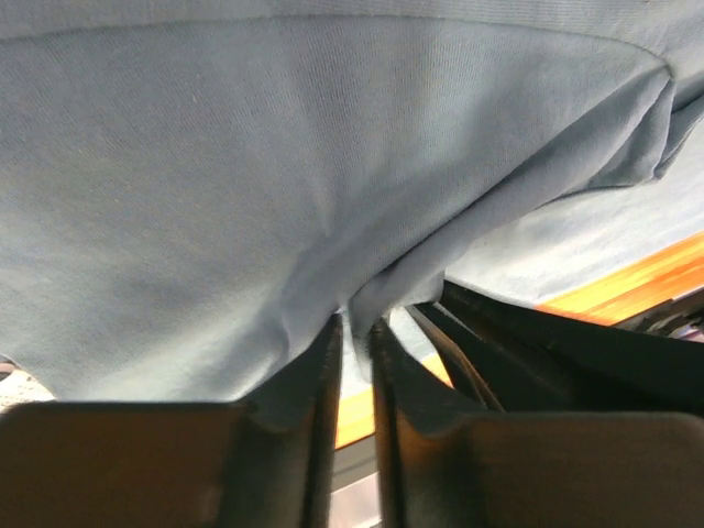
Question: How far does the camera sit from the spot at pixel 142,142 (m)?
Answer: Somewhere near 0.096m.

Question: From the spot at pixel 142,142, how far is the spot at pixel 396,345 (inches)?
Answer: Just about 3.1in.

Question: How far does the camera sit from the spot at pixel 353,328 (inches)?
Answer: 6.5in from the camera.

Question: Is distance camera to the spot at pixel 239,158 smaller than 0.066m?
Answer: no

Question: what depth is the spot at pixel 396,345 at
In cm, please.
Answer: It's roughly 11.4cm from the lens.

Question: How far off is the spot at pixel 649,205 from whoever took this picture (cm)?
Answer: Close to 21.9cm.

